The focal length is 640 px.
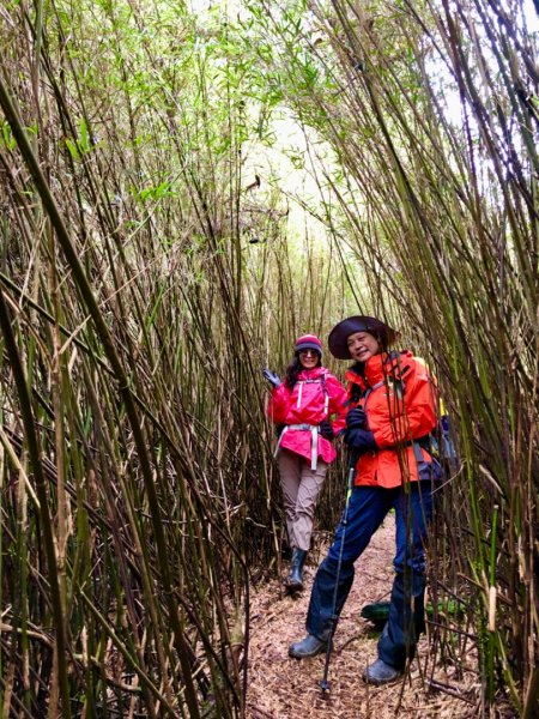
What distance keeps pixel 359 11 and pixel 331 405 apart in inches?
96.8

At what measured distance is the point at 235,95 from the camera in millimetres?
2232

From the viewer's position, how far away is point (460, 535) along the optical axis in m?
1.87

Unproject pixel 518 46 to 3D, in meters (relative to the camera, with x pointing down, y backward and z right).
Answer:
(-0.50, -1.03, 0.40)

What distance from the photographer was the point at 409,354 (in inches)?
92.4

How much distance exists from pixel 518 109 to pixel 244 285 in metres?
2.70

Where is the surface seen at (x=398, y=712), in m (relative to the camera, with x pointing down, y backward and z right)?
(1.11, -2.01, 0.40)

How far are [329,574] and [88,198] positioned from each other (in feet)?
5.63

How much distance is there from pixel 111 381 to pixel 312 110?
0.94 metres

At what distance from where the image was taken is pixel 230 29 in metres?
2.04

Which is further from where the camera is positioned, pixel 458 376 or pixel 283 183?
pixel 283 183

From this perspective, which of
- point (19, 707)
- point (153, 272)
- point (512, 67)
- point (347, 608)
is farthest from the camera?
point (347, 608)

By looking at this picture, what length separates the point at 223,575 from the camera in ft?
11.1

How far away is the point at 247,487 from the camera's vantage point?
3320mm

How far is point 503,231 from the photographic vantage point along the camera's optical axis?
1.14 metres

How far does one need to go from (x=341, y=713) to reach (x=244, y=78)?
2.26m

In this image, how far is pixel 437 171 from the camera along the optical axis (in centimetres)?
141

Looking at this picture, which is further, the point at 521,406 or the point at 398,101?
the point at 398,101

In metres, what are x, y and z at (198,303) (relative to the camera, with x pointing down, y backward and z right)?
(-0.22, -2.54, -0.28)

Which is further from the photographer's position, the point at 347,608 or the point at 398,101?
the point at 347,608

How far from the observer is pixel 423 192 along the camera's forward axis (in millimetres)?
1388

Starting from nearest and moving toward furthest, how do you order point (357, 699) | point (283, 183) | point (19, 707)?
point (19, 707) < point (357, 699) < point (283, 183)

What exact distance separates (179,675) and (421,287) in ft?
3.61
